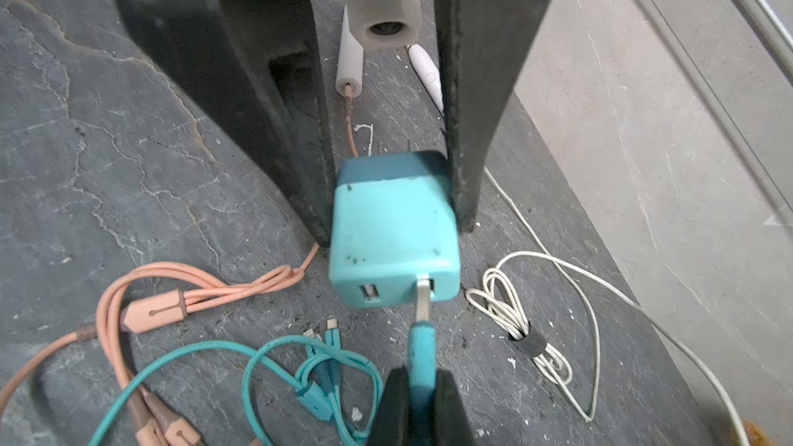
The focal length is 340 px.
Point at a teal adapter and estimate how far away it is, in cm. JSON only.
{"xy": [396, 227], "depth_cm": 10.4}
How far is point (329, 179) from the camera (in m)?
0.116
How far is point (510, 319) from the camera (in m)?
0.317
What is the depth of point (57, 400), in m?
0.142
